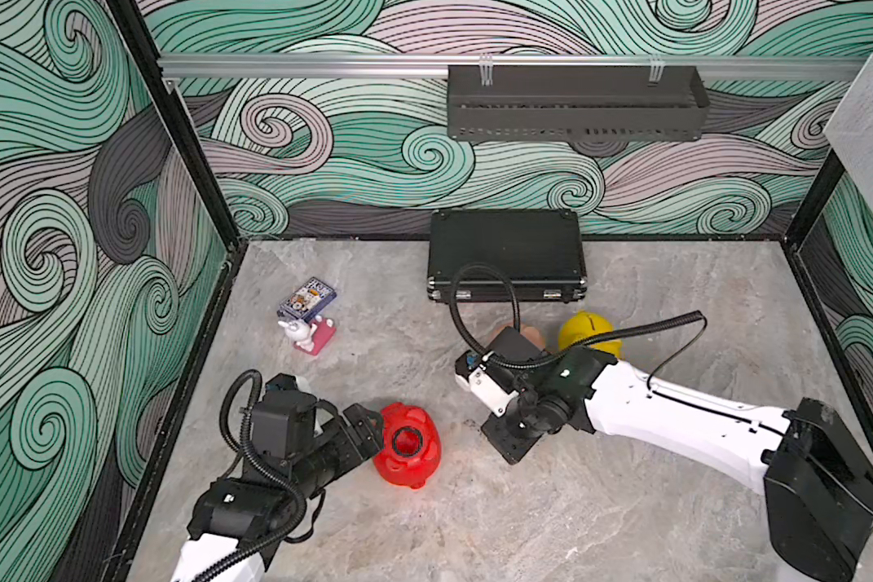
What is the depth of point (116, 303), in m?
0.906
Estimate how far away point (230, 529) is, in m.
0.537
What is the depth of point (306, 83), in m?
1.017
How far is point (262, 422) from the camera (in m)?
0.598
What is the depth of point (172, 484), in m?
0.902
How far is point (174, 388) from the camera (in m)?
1.059
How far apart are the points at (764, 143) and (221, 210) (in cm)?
107.1
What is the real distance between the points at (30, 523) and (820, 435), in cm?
89.3
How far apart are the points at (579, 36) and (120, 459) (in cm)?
97.7
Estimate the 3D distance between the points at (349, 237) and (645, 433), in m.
0.870
